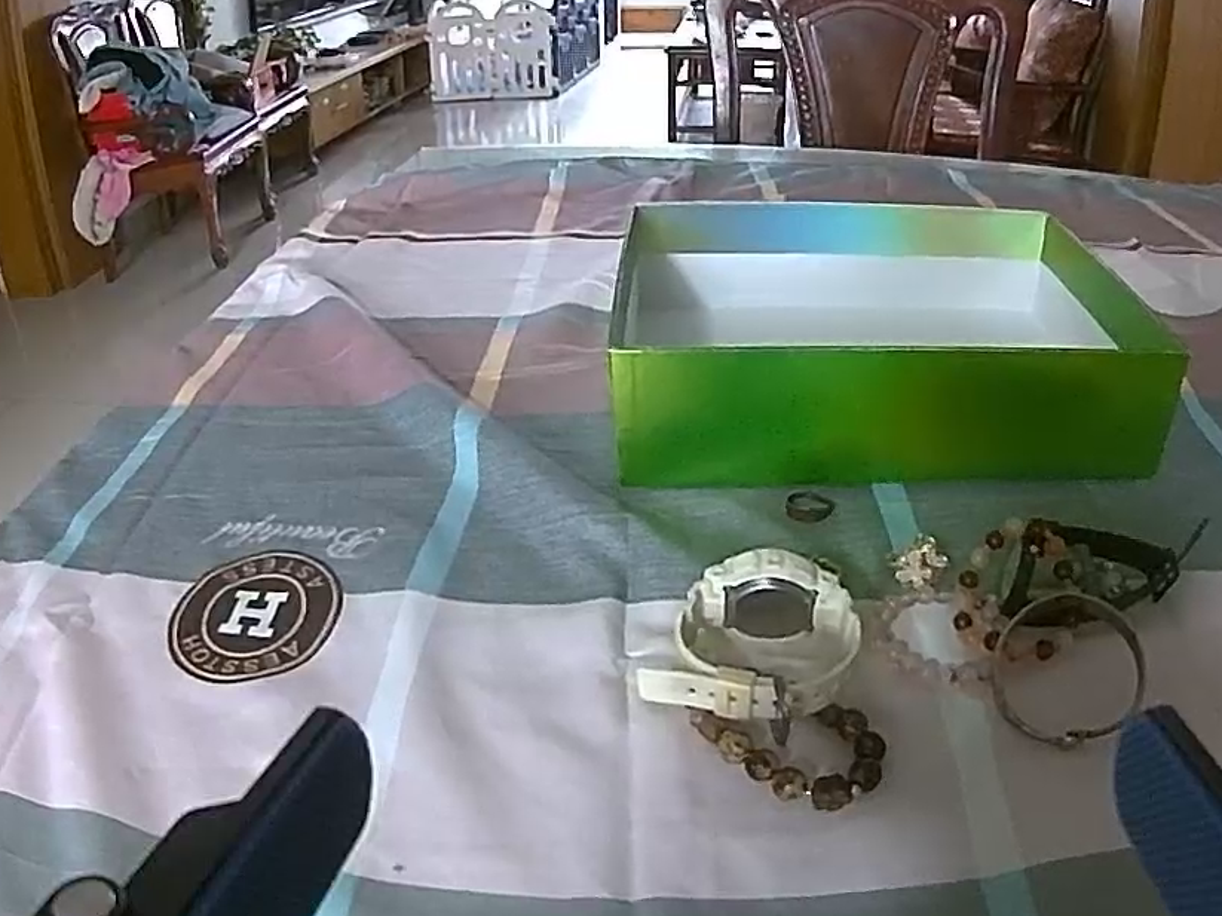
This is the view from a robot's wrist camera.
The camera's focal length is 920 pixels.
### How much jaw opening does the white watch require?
Close to 6.5 centimetres.

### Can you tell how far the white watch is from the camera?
Approximately 33.2 centimetres.

